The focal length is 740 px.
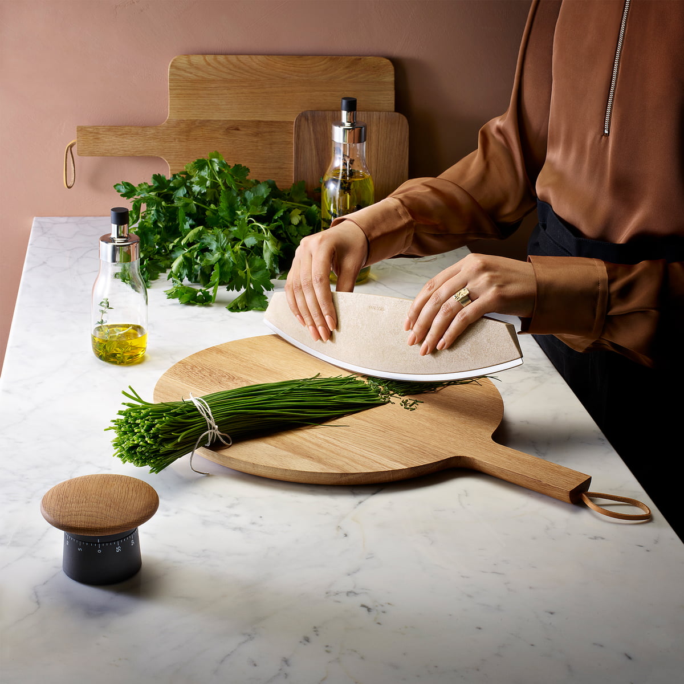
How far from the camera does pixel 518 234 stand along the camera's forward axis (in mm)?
2100

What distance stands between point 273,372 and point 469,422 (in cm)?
31

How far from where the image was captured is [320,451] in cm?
94

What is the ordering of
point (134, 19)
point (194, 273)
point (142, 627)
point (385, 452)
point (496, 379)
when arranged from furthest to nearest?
point (134, 19)
point (194, 273)
point (496, 379)
point (385, 452)
point (142, 627)

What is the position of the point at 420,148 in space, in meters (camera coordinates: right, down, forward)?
(0.21, -0.52, 2.00)

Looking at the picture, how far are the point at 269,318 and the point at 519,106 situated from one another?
67cm

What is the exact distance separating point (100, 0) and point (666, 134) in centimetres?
135

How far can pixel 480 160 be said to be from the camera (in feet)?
4.98

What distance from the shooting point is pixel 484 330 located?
1026 millimetres

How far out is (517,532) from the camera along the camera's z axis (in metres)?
0.85

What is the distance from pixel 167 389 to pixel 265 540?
1.09ft

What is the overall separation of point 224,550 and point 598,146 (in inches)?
35.6

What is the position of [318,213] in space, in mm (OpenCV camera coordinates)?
(-54, -291, 1687)

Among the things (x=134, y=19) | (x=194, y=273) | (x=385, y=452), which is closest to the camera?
(x=385, y=452)

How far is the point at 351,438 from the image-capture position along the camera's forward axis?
974 mm

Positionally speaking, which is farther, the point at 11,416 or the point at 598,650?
the point at 11,416

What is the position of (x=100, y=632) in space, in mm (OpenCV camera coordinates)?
(-219, 264, 675)

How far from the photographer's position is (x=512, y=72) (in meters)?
1.95

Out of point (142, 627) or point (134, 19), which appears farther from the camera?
point (134, 19)

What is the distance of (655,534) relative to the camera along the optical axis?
855mm

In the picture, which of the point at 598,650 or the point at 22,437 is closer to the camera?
the point at 598,650

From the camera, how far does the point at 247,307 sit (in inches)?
56.7

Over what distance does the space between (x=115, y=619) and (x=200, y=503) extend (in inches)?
7.9
